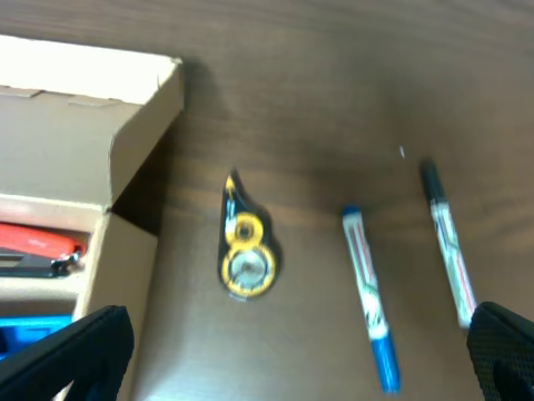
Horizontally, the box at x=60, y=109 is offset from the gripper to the left.
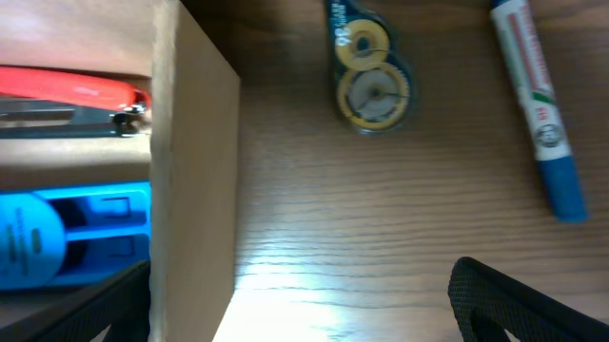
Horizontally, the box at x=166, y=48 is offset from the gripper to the left.
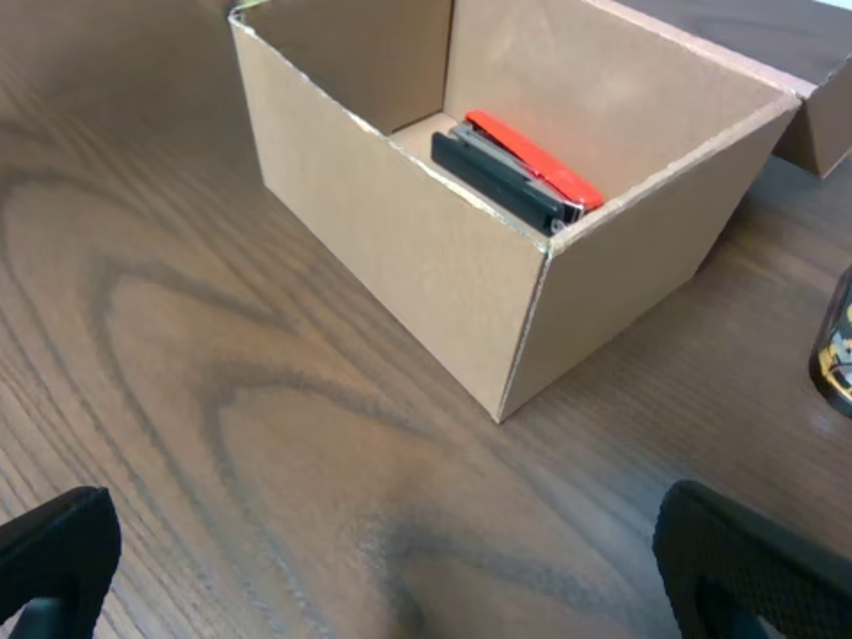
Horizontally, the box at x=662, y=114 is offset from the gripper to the right.
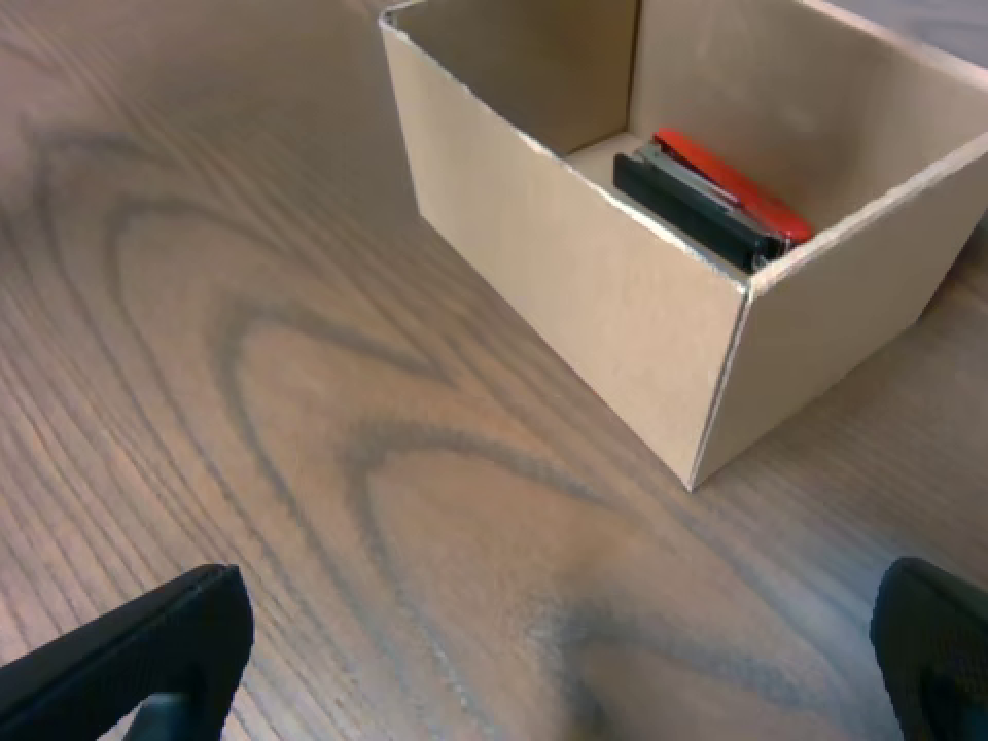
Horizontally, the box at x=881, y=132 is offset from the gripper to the right.
